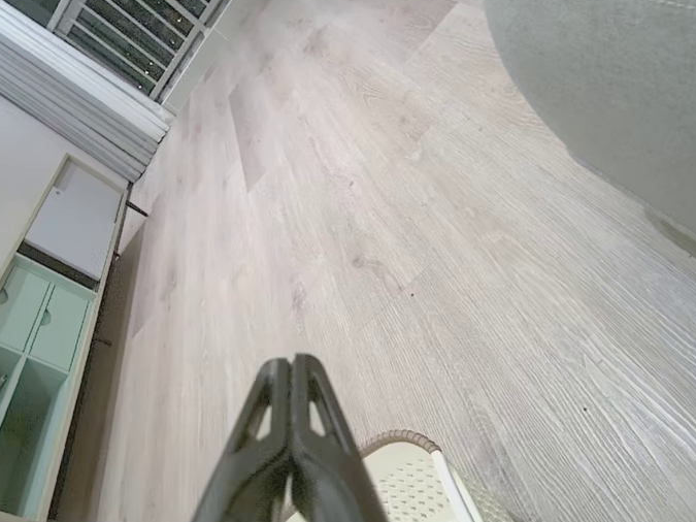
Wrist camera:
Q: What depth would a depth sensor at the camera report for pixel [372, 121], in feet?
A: About 4.2 feet.
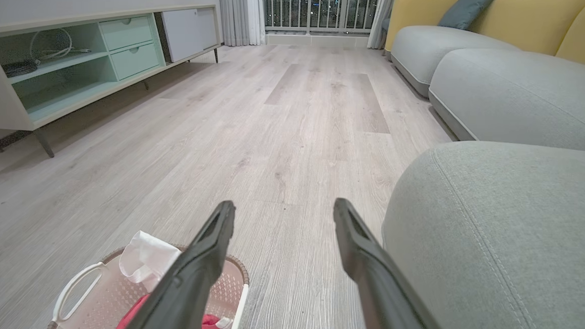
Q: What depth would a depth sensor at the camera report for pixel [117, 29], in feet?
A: About 4.4 feet.
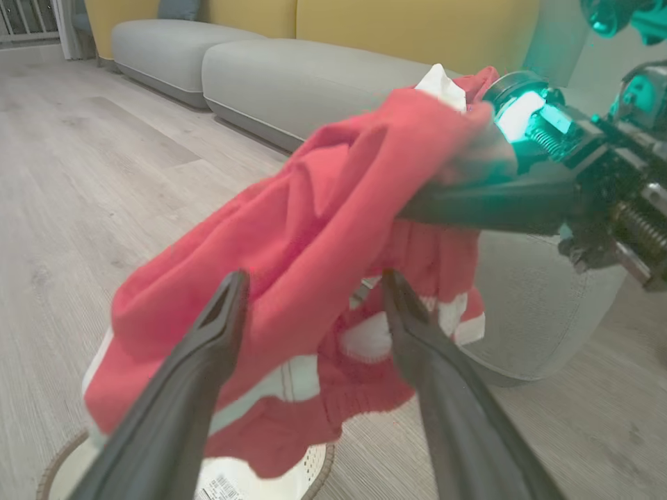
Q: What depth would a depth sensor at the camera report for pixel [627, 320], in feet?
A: About 2.7 feet.
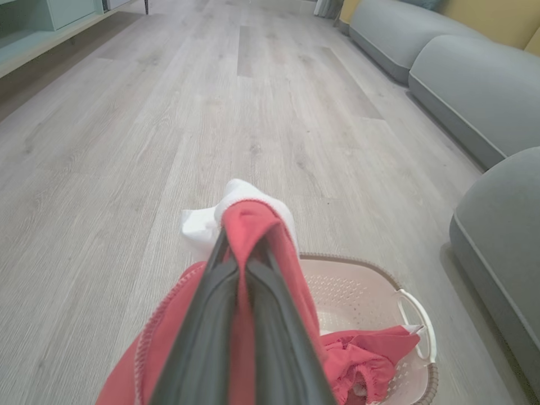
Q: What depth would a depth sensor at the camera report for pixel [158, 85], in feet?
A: About 4.1 feet.
